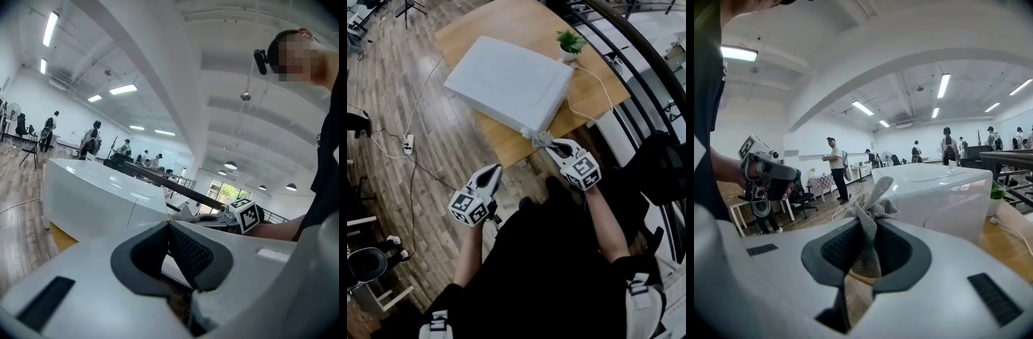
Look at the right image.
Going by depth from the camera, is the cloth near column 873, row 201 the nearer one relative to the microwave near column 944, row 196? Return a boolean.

true

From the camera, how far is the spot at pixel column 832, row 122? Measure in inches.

roughly 143.7 inches

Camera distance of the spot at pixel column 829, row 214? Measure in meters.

roughly 2.107 meters

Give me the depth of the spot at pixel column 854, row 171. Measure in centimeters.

roughly 491.1 centimeters

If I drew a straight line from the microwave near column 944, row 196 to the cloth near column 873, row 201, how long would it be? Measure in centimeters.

roughly 14.7 centimeters

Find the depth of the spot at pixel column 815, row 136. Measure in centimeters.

roughly 308.2 centimeters

